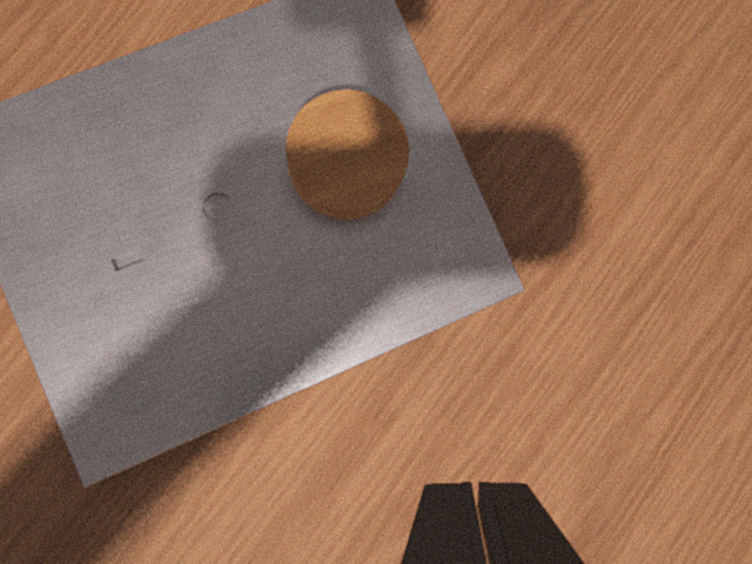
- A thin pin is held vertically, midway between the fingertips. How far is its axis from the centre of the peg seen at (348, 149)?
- 105 mm.
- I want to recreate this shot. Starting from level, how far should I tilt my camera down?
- 83 degrees.
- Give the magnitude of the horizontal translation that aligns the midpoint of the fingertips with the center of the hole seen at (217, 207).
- 108 mm.
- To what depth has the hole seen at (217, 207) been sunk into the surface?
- 3 mm.
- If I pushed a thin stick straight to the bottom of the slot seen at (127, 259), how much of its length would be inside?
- 4 mm.
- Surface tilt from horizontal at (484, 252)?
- 0 degrees.
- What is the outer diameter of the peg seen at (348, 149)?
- 50 mm.
